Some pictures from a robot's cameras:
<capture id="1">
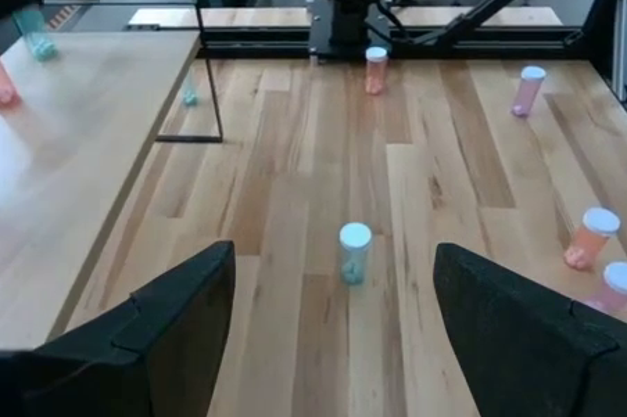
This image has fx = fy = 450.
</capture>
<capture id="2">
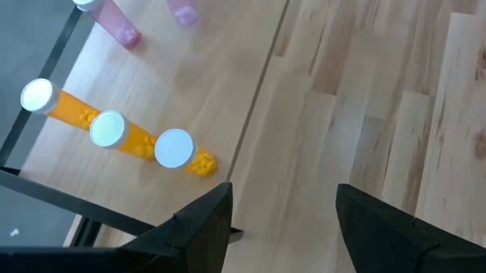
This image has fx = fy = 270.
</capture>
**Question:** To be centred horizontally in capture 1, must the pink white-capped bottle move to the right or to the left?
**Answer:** left

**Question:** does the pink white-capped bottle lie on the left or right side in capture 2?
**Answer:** left

